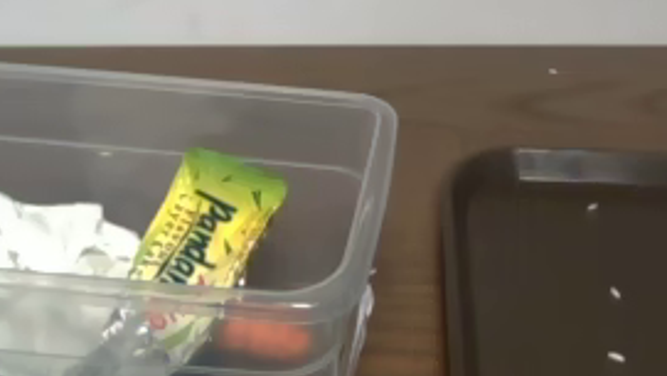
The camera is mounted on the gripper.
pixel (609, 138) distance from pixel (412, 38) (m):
0.186
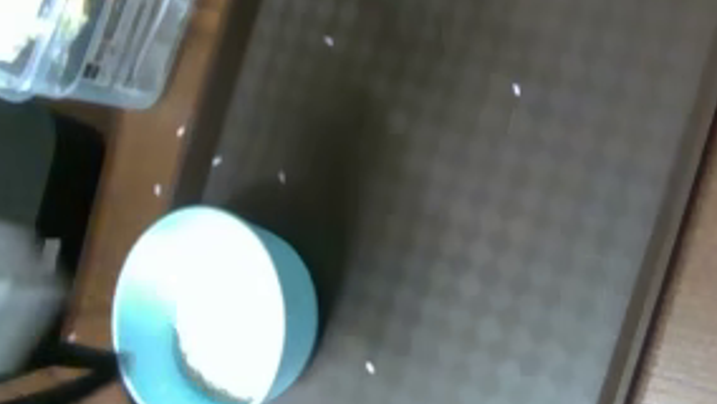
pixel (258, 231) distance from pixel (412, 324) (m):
0.096
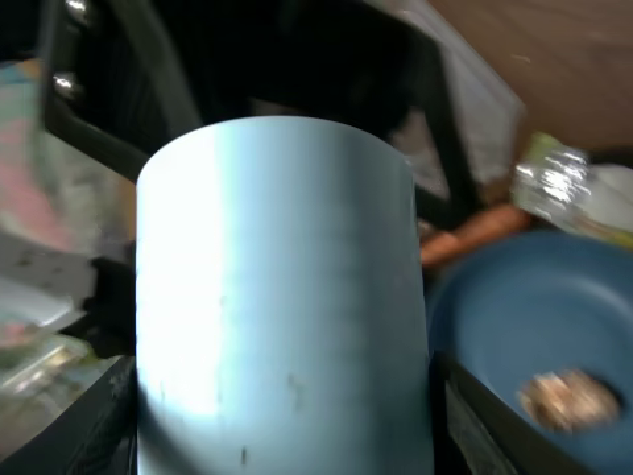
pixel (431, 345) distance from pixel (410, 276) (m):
0.341
